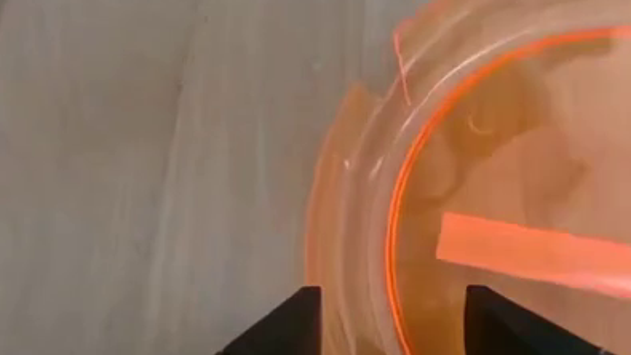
### Checking: how far is the surface at <75, 37> from my camera right now? (Unit: cm)
14.5 cm

### What's the range from the camera to the surface at <344, 347>? (Unit: cm)
11.8 cm

### I'd like the distance from the camera to the surface at <628, 39>. (Unit: cm)
16.1 cm

### What distance is the surface at <3, 139> from the camera at? (Unit: cm)
13.0 cm

